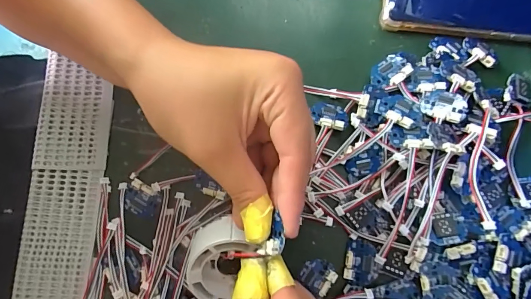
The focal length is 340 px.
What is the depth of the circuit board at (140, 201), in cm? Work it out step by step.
Edges: (125, 192), (158, 207)
True size ≈ 2.6 cm
Apparent size = √((158 - 125)² + (207 - 192)²) = 36 px
Distance = focal length × true size / apparent size = 340 × 2.6 / 36 = 24.6 cm
